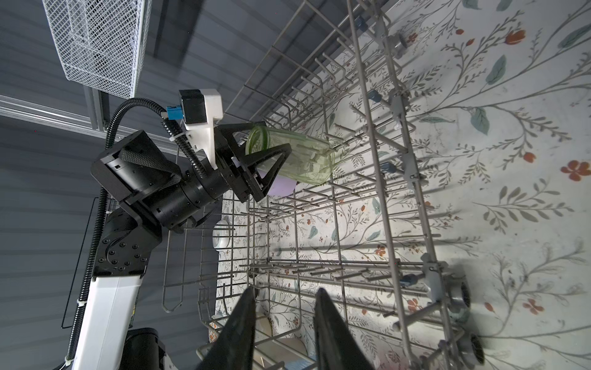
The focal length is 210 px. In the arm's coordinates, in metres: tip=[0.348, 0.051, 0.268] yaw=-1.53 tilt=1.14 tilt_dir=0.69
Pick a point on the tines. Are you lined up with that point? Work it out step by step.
Tines: pixel (347, 129)
Going straight down, the gripper lands at: (418, 278)
Error right in the image: about -0.116 m
Error up in the image: about 0.238 m
Image right, in the arm's axes = (cos(yaw), sin(yaw)) = (cos(-1.53), sin(-1.53)) = (0.041, -0.999)
Image up, in the arm's axes = (-sin(yaw), cos(yaw)) = (0.999, 0.041)
Move = error right * image right + error up * image up = -0.116 * (0.041, -0.999) + 0.238 * (0.999, 0.041) = (0.233, 0.126) m
Goal = tip + move = (0.348, 0.051) + (0.233, 0.126) = (0.581, 0.177) m
Length of the move = sqrt(0.233^2 + 0.126^2) = 0.265 m
Lined up (within 0.02 m)? 0.265 >= 0.02, so no
